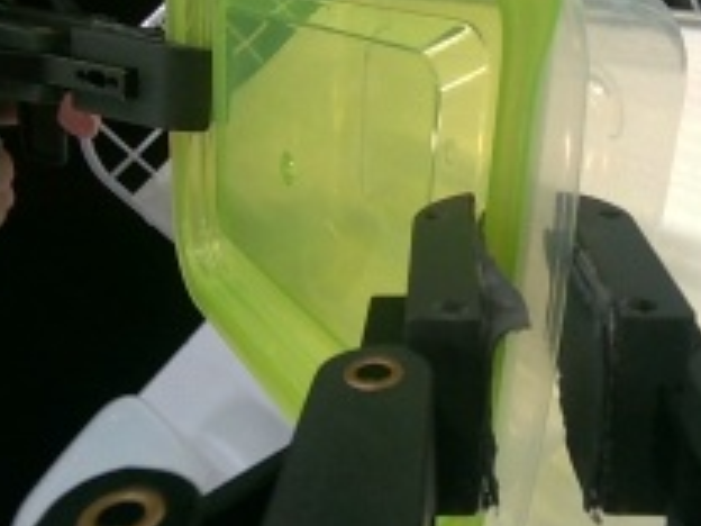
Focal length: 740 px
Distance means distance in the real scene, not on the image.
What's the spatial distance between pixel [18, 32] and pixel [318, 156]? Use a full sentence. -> In the real scene, pixel [18, 32] and pixel [318, 156] are separated by 8.9 cm, point to point.
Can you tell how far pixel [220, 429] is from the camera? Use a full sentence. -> The camera sees pixel [220, 429] at a depth of 54.3 cm.
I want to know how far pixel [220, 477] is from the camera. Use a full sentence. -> Measured from the camera, pixel [220, 477] is 51.4 cm away.
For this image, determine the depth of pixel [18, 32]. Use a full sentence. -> Along the camera's viewing axis, pixel [18, 32] is 20.8 cm out.
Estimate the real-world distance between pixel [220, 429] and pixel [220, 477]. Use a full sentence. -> The direct distance between pixel [220, 429] and pixel [220, 477] works out to 3.8 cm.
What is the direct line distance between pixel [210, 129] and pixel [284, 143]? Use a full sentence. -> Between pixel [210, 129] and pixel [284, 143], the distance is 3.3 cm.
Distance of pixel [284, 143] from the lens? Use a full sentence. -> The distance between the lens and pixel [284, 143] is 20.3 cm.
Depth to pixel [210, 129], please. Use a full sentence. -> The image puts pixel [210, 129] at a depth of 22.5 cm.
